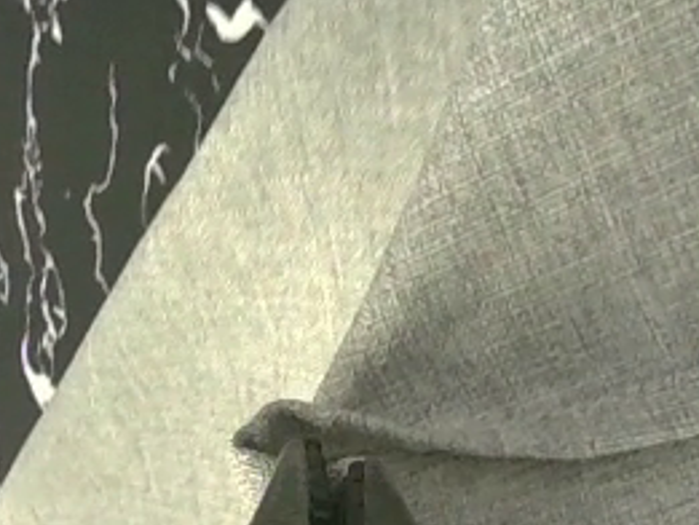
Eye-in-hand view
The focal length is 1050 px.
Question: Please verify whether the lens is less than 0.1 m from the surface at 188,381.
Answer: No.

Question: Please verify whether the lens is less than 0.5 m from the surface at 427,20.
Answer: Yes.

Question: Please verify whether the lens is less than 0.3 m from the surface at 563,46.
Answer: Yes.

